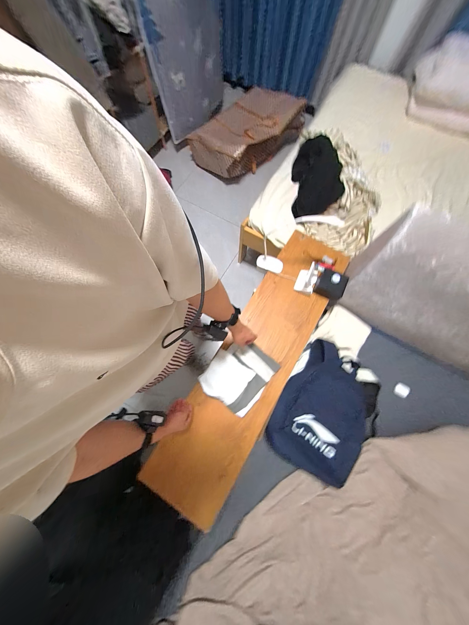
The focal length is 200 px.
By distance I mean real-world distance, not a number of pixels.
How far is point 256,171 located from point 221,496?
231.2 centimetres

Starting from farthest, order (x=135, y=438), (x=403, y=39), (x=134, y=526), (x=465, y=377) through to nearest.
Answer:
(x=403, y=39) > (x=465, y=377) > (x=134, y=526) > (x=135, y=438)

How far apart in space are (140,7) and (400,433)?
2875mm

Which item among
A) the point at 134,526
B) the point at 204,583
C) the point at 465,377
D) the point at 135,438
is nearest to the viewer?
the point at 135,438

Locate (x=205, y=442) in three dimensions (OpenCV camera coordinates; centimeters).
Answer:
(-10.9, 48.6, 74.6)

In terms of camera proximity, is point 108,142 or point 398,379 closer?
point 108,142

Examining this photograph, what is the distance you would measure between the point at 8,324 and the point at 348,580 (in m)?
1.246

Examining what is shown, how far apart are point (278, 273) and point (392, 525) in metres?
1.098

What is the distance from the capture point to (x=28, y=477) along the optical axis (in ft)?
0.730

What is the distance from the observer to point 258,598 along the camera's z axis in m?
0.714

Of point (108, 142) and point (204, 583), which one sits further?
point (204, 583)

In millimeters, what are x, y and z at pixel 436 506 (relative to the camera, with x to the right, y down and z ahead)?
(787, 756, 778)

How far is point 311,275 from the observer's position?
2.900ft

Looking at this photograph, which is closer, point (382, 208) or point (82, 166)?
point (82, 166)

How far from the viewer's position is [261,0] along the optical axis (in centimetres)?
111.0

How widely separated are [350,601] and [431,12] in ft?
10.462

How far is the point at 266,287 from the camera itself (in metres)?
0.899

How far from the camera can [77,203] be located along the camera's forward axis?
0.400ft

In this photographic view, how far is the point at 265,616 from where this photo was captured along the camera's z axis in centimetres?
69.6

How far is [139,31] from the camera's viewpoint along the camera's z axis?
1298mm

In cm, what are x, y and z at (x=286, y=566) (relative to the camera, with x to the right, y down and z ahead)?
(19.3, 94.6, 74.3)

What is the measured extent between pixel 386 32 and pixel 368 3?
27.0 centimetres

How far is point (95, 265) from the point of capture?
16.0 centimetres
